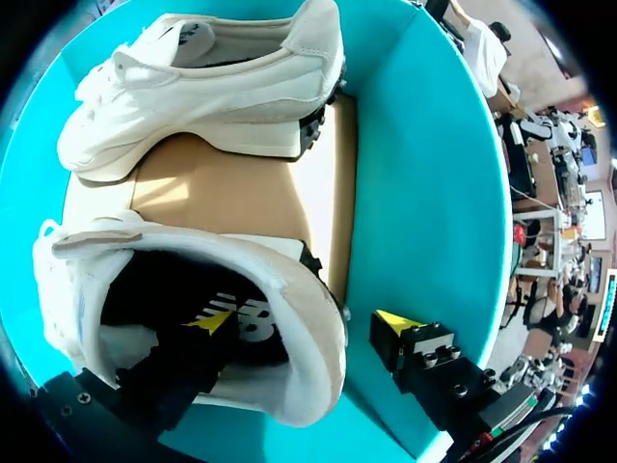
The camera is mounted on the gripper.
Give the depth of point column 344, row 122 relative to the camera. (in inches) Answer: The distance between the lens and point column 344, row 122 is 7.0 in.
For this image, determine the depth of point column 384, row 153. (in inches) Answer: Looking through the camera, point column 384, row 153 is about 5.2 in away.
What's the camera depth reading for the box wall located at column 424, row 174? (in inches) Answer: Seen from the camera, the box wall located at column 424, row 174 lies at a depth of 3.5 in.
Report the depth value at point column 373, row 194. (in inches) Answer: Measured from the camera, point column 373, row 194 is 5.7 in away.
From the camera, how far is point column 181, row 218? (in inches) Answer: Point column 181, row 218 is at a depth of 5.8 in.
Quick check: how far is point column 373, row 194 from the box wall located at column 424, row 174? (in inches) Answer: The distance of point column 373, row 194 from the box wall located at column 424, row 174 is about 2.2 in.
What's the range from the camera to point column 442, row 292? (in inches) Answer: Point column 442, row 292 lies at roughly 2.9 in from the camera.
